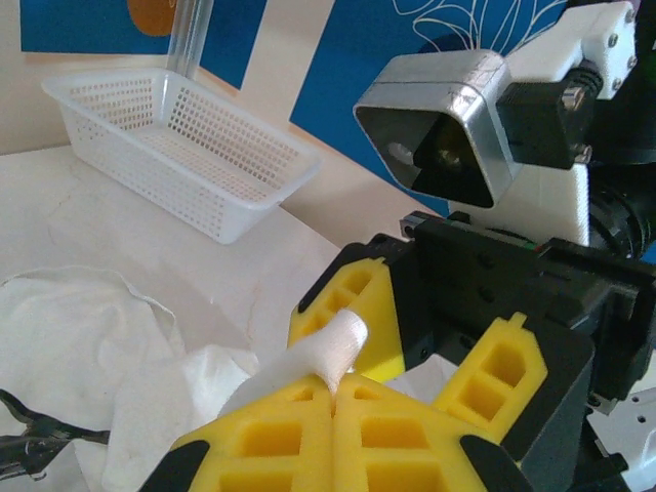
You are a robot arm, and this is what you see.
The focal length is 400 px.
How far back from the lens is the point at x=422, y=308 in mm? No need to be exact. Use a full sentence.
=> Relative to the camera, the point at x=422, y=308 sits at a depth of 173 millimeters.
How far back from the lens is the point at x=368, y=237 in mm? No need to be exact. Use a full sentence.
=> Relative to the camera, the point at x=368, y=237 sits at a depth of 727 millimeters.
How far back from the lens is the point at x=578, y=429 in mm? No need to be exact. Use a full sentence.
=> Relative to the camera, the point at x=578, y=429 sits at a depth of 109 millimeters.
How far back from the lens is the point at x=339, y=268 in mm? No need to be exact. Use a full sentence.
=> Relative to the camera, the point at x=339, y=268 sits at a depth of 162 millimeters.
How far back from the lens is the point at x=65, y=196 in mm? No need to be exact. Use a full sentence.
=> Relative to the camera, the point at x=65, y=196 sits at a depth of 523 millimeters.
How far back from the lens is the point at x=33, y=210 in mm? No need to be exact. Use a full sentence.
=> Relative to the camera, the point at x=33, y=210 sits at a depth of 484 millimeters.
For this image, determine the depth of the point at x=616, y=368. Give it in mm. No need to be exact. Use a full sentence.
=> The estimated depth of the point at x=616, y=368 from the camera is 123 millimeters.
